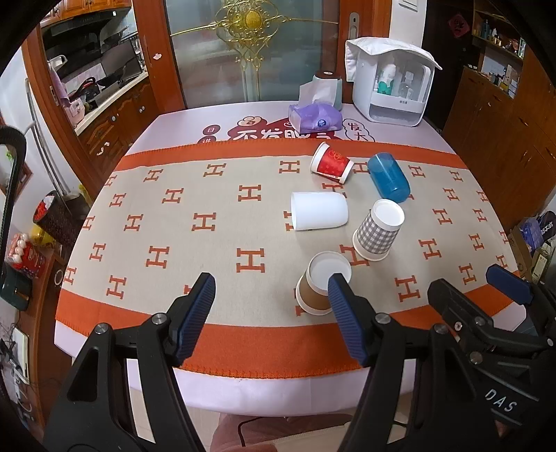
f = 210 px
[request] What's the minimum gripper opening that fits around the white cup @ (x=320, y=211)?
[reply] 6.4 cm.
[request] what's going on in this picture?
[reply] a black robot gripper is reaching over a table with several paper cups lying and standing on a patterned tablecloth, with wooden cabinets around the room.
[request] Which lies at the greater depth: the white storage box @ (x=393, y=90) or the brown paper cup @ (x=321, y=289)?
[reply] The white storage box.
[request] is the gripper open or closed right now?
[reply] it's open.
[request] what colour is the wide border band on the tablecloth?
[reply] orange-red
